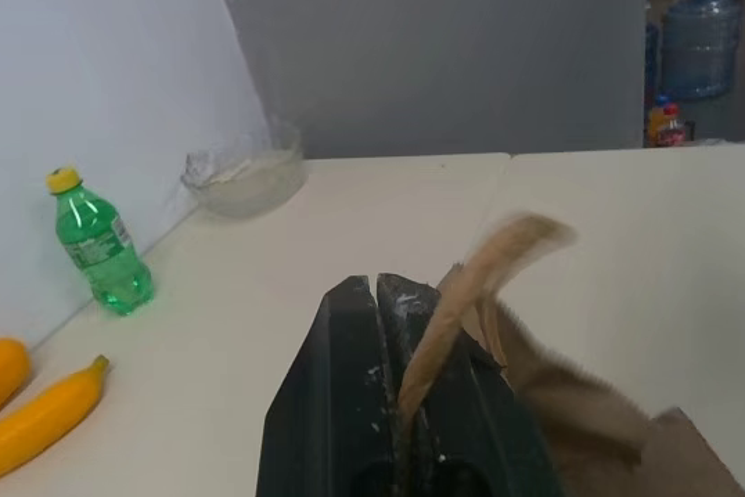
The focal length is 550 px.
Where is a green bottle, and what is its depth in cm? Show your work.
Pixel: (92, 233)
Opposite edges: (57, 169), (133, 309)
Apparent size = sqrt((133 - 57)**2 + (309 - 169)**2) = 159 px
Real size ~ 16.6 cm
Distance from the camera = focal length * real size / apparent size = 550 * 16.6 / 159 = 57.4 cm
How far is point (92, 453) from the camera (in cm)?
42.7
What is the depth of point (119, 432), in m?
0.440
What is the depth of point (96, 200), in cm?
55.4
